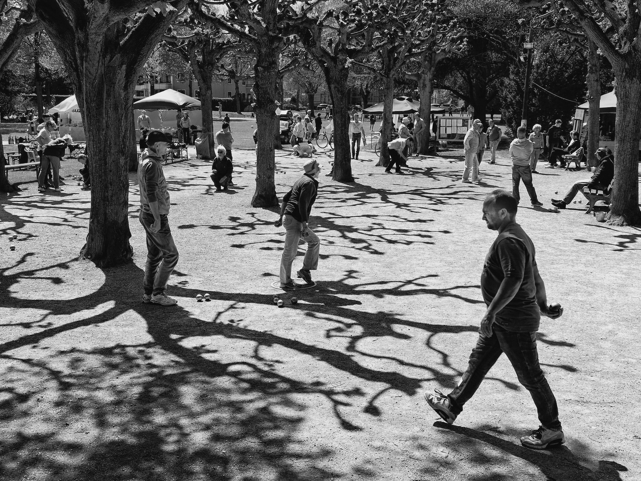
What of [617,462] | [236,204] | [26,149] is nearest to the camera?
[617,462]

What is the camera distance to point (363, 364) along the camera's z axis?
5.56 m

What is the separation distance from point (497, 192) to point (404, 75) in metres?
24.2

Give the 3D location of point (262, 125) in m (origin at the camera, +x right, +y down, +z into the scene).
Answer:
(-1.27, -2.50, 13.67)

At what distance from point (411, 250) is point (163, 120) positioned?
3912 centimetres

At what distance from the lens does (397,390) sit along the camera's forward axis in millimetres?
5038

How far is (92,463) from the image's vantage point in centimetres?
390

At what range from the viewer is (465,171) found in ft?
60.3

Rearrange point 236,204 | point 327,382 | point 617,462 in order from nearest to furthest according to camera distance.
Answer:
point 617,462
point 327,382
point 236,204

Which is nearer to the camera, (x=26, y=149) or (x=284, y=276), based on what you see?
(x=284, y=276)

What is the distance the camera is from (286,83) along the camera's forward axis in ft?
251

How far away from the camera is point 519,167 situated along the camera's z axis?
13552mm

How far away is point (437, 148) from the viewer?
99.5 feet

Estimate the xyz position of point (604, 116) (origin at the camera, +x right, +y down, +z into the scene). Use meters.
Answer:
(13.23, -5.80, 29.10)

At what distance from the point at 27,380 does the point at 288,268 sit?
3.36 metres

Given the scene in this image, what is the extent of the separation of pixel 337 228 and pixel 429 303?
4674mm

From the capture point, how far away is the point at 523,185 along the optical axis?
17.5 m

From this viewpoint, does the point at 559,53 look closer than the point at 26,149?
No

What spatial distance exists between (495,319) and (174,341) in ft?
11.0

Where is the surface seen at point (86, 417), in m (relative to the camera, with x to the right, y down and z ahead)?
(-1.69, 1.27, 4.53)

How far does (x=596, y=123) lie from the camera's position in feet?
68.3

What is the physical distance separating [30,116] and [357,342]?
4465 cm

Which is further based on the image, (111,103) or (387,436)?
(111,103)
